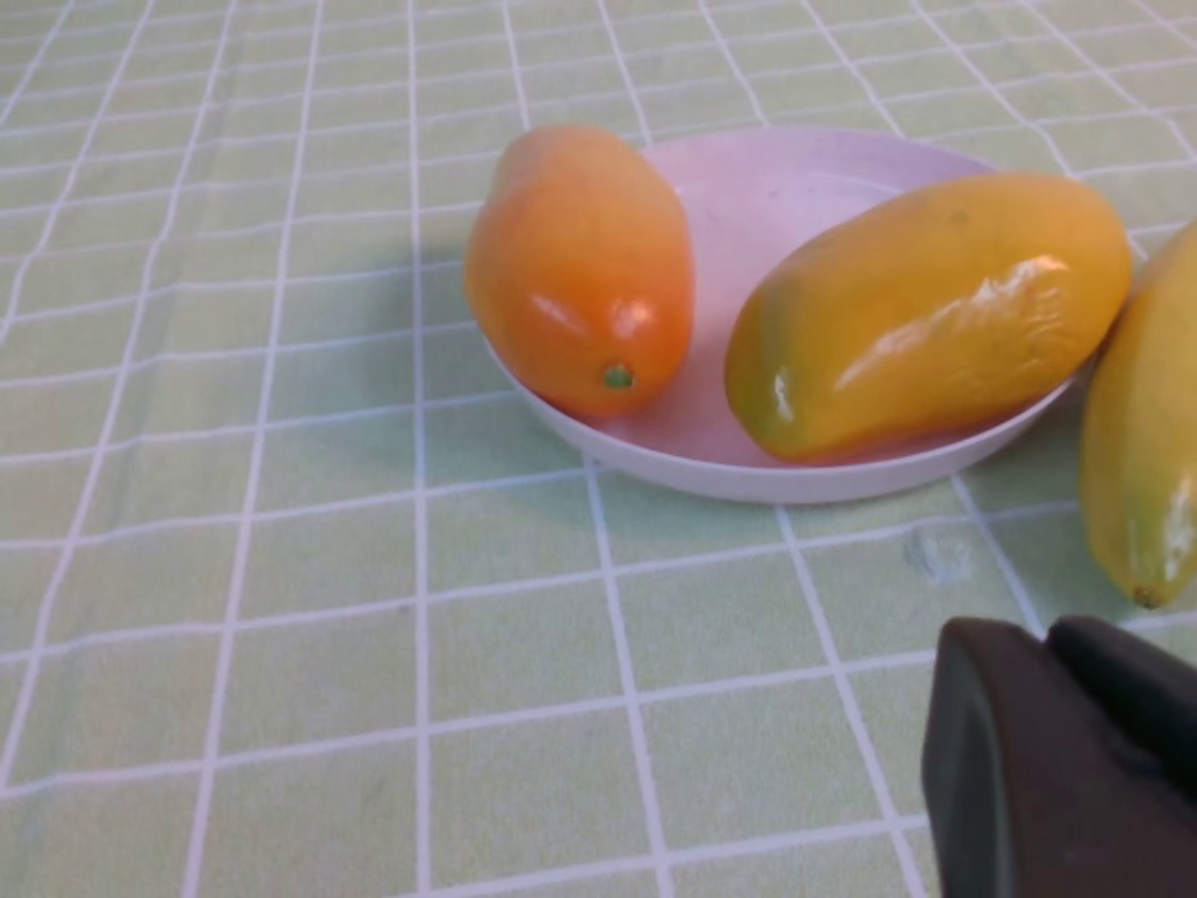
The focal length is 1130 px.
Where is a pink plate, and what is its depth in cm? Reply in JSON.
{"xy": [784, 176], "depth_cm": 40.5}
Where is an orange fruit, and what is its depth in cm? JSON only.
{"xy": [582, 264], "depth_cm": 28.5}
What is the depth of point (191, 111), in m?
0.52
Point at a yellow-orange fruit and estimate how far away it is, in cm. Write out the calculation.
Pixel: (928, 307)
Edge pixels: (726, 372), (1130, 254)
Size in pixels = √((1130 - 726)² + (372 - 254)²) = 421 px
Real size ≈ 10.4 cm
Distance from the camera = focal length · real size / size in pixels = 1130 · 10.4 / 421 = 27.9 cm
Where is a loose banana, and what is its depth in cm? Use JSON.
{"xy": [1143, 451], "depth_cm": 24.5}
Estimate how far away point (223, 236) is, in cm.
42.9
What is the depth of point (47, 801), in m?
0.25
